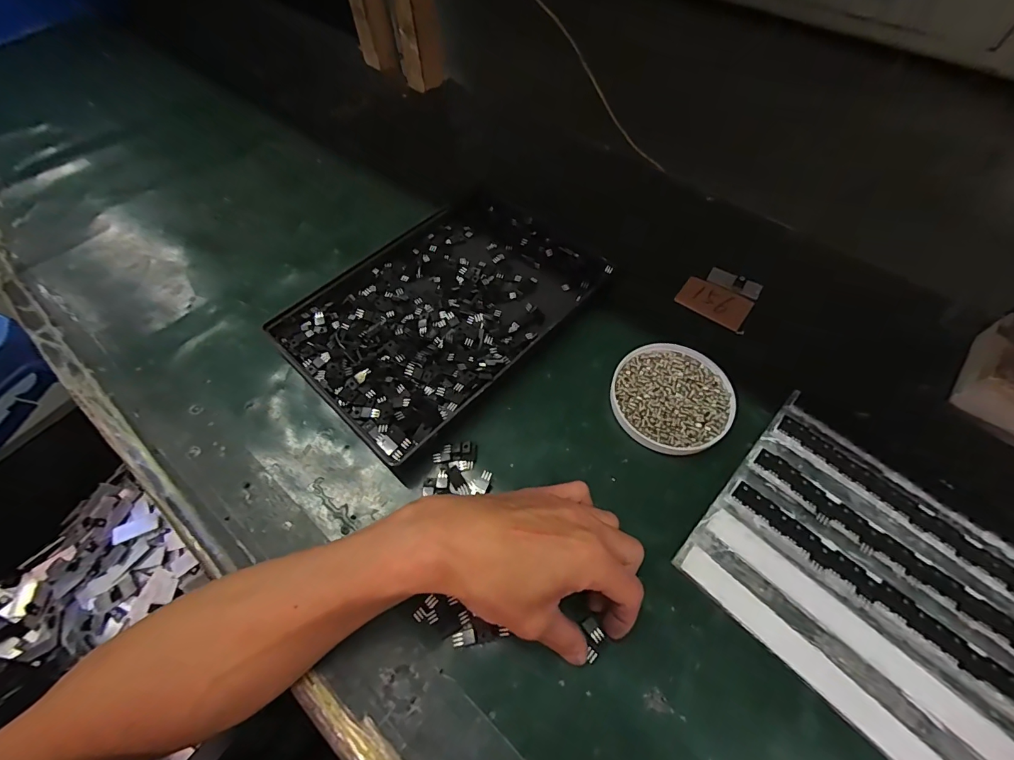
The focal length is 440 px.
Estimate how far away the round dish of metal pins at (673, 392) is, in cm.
37.2
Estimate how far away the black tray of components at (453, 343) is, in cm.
42.4
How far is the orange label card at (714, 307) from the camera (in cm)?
43.3
